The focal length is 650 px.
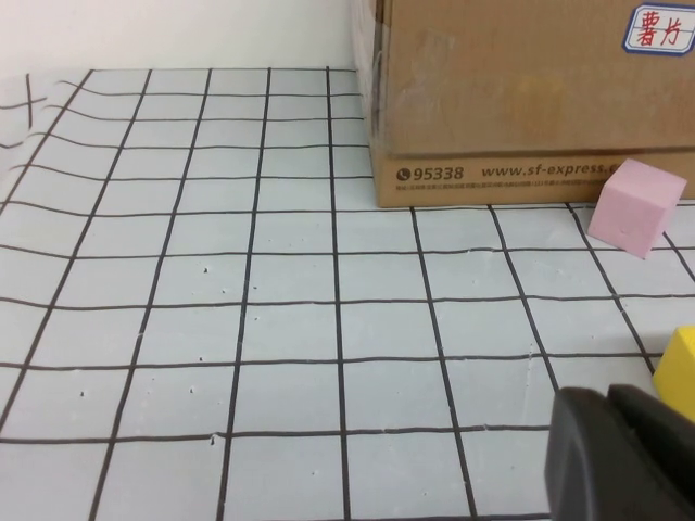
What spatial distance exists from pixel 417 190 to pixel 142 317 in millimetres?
175

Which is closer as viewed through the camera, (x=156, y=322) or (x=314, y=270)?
(x=156, y=322)

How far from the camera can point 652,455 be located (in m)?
0.09

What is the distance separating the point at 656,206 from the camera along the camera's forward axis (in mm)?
351

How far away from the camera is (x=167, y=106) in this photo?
510 millimetres

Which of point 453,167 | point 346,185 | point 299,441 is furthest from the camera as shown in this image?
point 346,185

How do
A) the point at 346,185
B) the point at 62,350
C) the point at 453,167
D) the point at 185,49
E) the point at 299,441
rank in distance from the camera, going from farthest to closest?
the point at 185,49 → the point at 346,185 → the point at 453,167 → the point at 62,350 → the point at 299,441

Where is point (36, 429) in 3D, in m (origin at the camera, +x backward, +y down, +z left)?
(-0.283, 0.068, 0.131)

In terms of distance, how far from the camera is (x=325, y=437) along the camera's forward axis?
279 millimetres

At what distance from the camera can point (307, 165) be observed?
0.45 metres

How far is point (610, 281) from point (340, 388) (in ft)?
0.54

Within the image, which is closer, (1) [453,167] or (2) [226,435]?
(2) [226,435]

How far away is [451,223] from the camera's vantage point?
1.297ft

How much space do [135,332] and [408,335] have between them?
135mm

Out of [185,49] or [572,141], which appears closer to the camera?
[572,141]

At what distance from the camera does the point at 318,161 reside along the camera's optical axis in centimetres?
45.0

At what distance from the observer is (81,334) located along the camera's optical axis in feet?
1.06

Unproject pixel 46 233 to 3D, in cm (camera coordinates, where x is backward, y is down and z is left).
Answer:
(-38.6, -2.1, 17.3)

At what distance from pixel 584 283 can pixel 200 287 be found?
0.21 metres

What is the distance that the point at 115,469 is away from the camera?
26.8 cm

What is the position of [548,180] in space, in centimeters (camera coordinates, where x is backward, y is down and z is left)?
(-39.6, -5.3, -12.3)

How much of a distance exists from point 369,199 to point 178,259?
125 millimetres

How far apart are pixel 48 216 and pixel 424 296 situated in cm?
23.1
